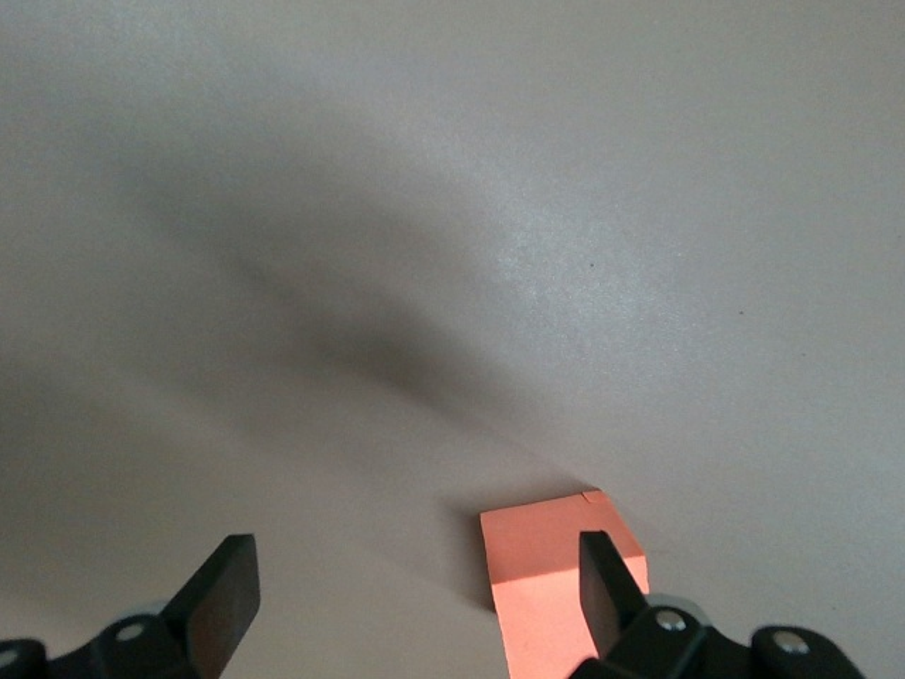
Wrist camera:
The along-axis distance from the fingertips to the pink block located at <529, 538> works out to 7cm.
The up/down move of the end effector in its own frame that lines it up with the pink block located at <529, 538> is 4cm down.
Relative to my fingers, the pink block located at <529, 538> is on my right.
